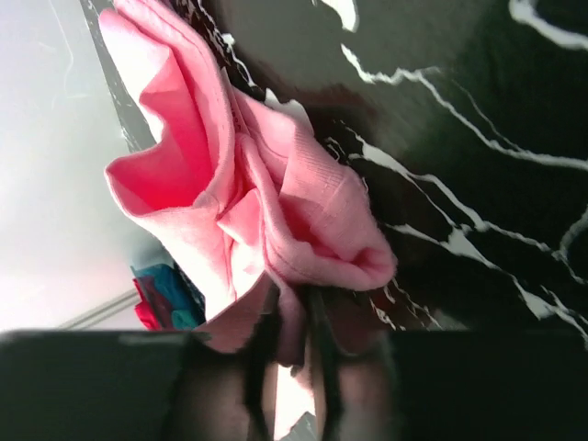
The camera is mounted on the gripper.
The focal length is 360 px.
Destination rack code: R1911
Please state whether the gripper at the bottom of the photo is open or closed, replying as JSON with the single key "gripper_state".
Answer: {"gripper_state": "closed"}
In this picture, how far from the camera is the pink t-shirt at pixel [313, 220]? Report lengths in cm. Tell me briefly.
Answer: 11.7 centimeters, roughly.
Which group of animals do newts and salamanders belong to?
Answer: Amphibians
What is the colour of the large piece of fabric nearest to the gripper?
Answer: Pink
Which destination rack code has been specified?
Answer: The specified destination rack code is R1911.
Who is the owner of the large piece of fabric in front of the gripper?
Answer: The owner of the fabric cannot be determined from the photo.
